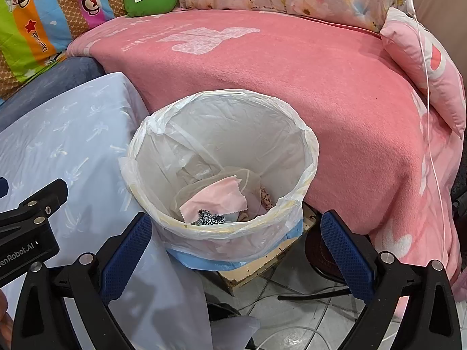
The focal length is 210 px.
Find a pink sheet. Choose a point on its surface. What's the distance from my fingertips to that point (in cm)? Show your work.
Where the fingertips would meet: at (238, 215), depth ≈ 12.9 cm
Pink sheet: at (216, 199), depth ≈ 37.3 cm
Forward = object depth - fingertip depth = 37.3 - 12.9 = 24.4 cm
Right of the fingertips ≈ -3.7 cm
Down from the fingertips ≈ 3.9 cm
Straight-line distance = sqrt(forward^2 + right^2 + down^2) = sqrt(24.4^2 + (-3.7)^2 + 3.9^2) = 25.0 cm
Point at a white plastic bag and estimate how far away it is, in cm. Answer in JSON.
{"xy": [303, 146], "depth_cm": 27.2}
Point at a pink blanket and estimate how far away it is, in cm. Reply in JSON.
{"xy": [303, 72], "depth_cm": 35.0}
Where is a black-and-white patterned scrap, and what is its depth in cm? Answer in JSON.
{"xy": [210, 218], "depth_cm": 34.1}
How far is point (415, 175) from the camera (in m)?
0.228
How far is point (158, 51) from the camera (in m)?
0.442
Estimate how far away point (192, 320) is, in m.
0.142
